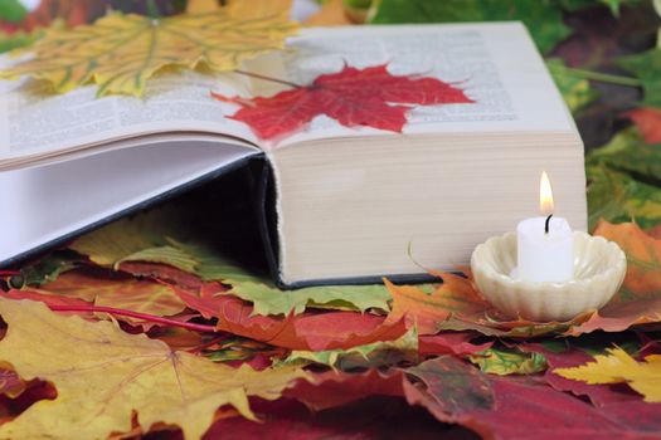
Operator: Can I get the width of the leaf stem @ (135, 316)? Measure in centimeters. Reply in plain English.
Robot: My estimate is 0.2 centimetres.
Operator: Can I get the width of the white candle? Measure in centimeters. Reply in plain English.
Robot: My estimate is 2.4 centimetres.
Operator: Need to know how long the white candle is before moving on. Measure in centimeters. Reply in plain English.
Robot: Roughly 4.7 centimetres at its longest.
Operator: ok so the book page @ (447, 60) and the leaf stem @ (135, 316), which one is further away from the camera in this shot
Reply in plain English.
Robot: Probably the book page.
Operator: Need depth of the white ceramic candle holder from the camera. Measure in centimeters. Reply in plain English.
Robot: It's about 71.7 centimetres away.
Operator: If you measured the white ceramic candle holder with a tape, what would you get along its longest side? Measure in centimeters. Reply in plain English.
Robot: Around 6.4 centimetres long.
